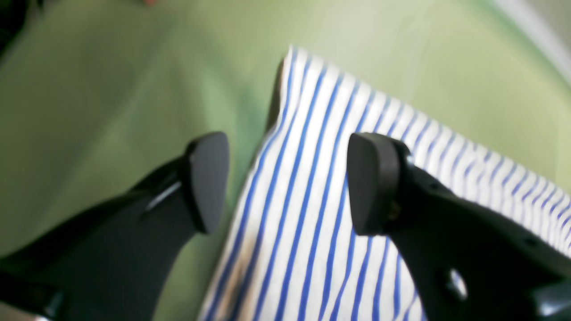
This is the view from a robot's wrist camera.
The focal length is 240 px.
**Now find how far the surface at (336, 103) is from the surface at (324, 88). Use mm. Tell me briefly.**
Just about 20 millimetres.

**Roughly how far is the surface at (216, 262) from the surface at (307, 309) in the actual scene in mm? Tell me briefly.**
Roughly 82 millimetres.

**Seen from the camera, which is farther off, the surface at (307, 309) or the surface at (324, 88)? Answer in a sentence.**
The surface at (324, 88) is further away.

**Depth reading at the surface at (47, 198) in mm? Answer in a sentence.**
That's 163 millimetres.

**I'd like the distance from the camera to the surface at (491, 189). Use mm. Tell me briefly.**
291 millimetres, roughly.

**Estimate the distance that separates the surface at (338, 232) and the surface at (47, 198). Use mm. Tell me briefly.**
~221 millimetres

